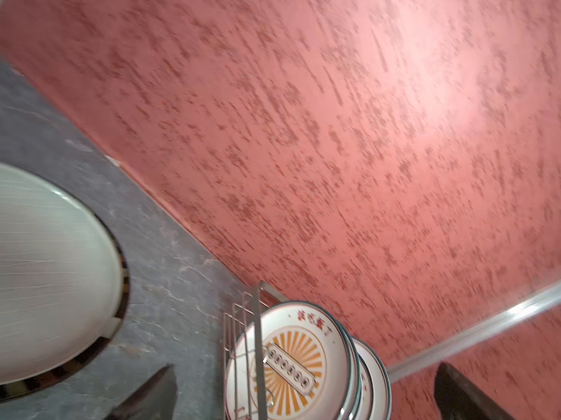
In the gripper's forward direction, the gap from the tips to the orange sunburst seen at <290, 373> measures 7.8 inches.
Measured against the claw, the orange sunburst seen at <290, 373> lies left.
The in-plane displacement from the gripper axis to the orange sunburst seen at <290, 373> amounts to 0.8 inches left and 10.5 inches down.
